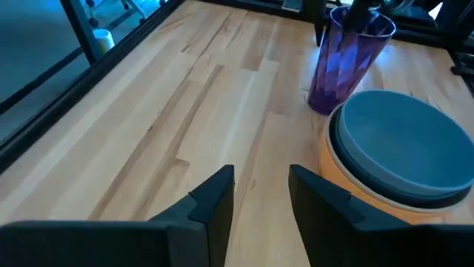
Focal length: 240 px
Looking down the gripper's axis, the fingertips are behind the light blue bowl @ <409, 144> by 20.2 centimeters.
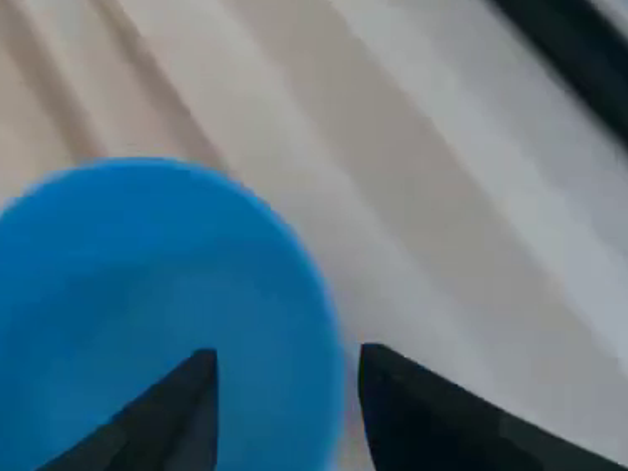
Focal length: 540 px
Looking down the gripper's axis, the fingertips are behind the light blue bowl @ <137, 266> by 13.3 centimeters.
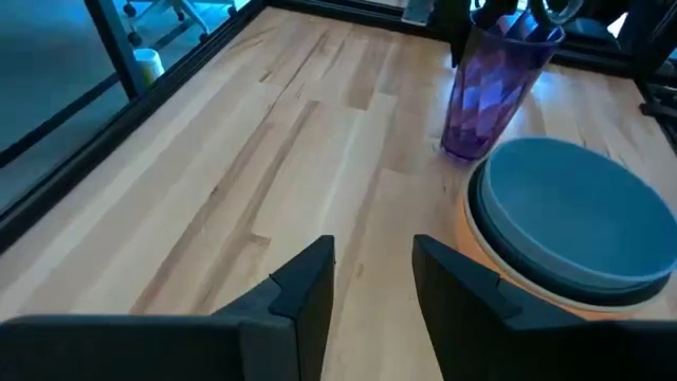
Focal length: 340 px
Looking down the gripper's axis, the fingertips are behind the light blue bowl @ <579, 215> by 20.2 centimeters.
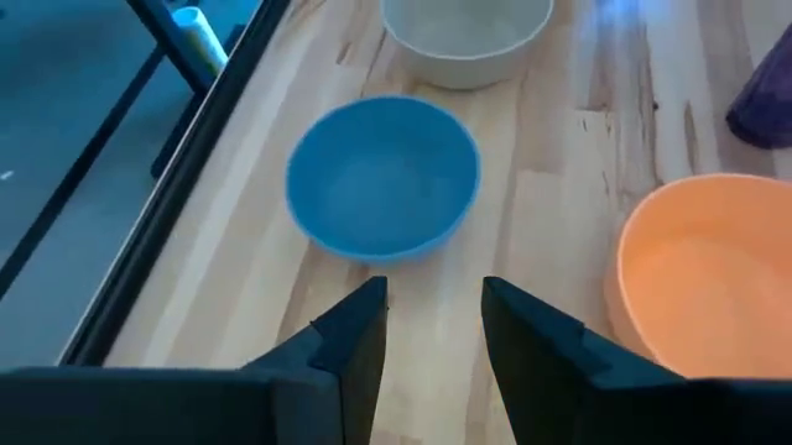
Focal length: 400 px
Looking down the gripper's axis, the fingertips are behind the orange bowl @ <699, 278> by 18.0 centimeters.
